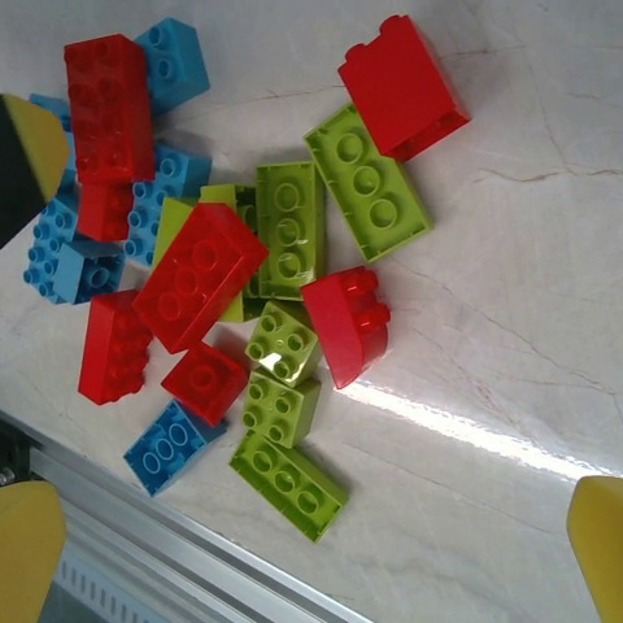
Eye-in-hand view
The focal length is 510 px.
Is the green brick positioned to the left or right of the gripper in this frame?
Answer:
right
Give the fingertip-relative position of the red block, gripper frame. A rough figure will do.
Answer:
1 in right / 3 in up / 5 in forward
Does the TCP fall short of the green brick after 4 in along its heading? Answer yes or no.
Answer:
yes
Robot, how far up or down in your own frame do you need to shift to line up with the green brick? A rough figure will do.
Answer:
1 in up
